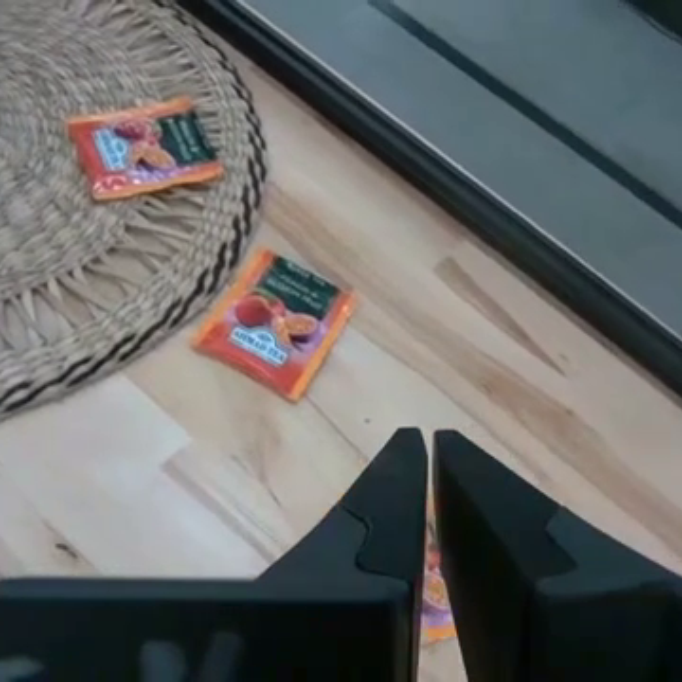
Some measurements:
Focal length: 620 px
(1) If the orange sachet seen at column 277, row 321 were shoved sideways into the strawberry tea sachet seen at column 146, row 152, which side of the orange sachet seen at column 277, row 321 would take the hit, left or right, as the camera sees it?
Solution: left
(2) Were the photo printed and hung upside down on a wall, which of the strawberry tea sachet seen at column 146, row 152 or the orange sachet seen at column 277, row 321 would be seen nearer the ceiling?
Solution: the orange sachet
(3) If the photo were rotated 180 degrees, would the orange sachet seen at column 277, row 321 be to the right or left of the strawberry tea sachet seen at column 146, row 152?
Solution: left
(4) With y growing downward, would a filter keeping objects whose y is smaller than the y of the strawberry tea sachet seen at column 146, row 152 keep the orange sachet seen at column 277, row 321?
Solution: no
